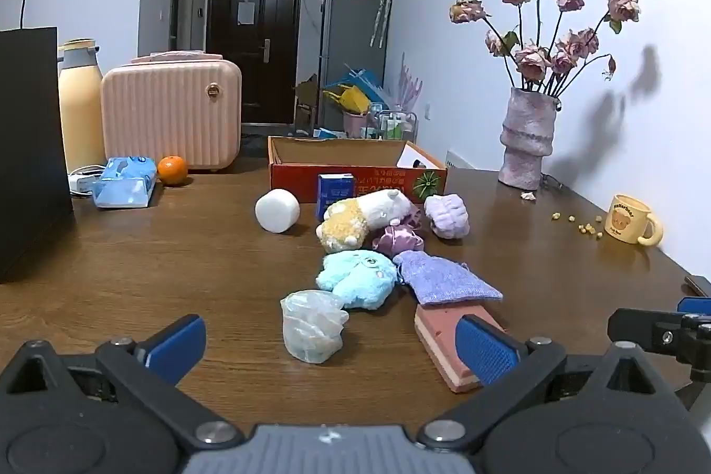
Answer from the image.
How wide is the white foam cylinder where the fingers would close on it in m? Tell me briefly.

Looks like 0.068m.

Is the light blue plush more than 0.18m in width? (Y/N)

N

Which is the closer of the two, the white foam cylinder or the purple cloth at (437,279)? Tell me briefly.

Looks like the purple cloth.

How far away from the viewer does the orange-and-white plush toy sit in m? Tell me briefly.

About 0.511m from the camera.

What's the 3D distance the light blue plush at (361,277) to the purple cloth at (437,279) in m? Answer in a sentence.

It's about 0.084m.

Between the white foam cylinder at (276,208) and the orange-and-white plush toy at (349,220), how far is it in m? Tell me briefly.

roughly 0.117m

